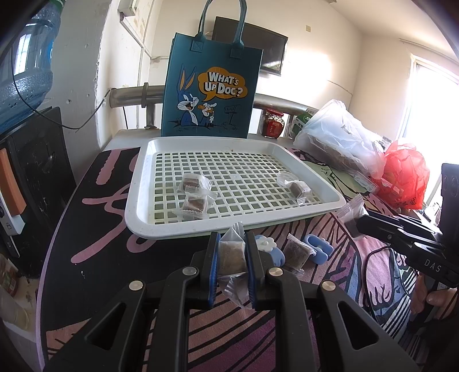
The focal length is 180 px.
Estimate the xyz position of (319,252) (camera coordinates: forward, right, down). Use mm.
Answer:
(176, 101, 70)

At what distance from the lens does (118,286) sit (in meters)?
0.122

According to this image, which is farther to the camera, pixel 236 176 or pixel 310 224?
pixel 236 176

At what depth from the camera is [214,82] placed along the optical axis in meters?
0.418

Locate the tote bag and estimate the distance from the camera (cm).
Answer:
[211,85], 41.9 cm

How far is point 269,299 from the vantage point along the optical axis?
0.066 metres

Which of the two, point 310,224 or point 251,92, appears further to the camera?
point 251,92

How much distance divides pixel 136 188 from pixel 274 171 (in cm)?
25.7

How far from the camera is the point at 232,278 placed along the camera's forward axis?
99 millimetres

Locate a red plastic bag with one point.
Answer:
(405, 178)

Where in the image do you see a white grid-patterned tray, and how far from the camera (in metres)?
[137,200], 0.172 metres

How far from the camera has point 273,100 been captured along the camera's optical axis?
0.594 meters

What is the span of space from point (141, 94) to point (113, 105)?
0.324 ft

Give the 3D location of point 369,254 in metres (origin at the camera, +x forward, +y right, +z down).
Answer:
(0.202, 0.219, 0.098)

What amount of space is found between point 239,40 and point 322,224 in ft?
1.612

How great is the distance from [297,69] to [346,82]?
0.964m

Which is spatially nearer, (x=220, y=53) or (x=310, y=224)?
(x=310, y=224)

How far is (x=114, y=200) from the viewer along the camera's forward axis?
211 millimetres

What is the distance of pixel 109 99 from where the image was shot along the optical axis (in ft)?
1.243

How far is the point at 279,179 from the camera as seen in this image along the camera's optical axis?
306 millimetres

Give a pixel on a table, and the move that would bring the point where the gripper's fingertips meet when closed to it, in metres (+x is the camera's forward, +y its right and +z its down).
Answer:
(95, 257), offset (0.005, -0.143, 0.034)
